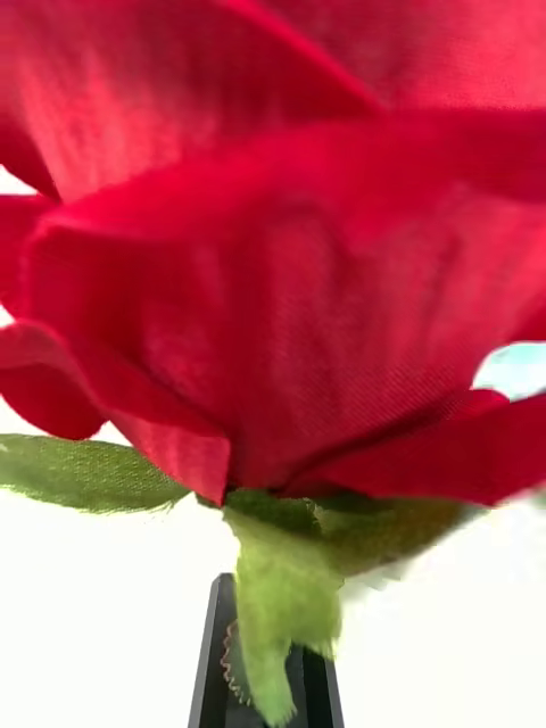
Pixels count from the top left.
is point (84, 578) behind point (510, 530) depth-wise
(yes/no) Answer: no
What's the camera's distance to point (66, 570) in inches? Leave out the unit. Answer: 5.5
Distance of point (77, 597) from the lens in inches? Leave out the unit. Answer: 5.5
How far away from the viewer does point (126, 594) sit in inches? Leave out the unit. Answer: 5.5
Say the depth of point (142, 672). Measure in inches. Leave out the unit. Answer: 5.4
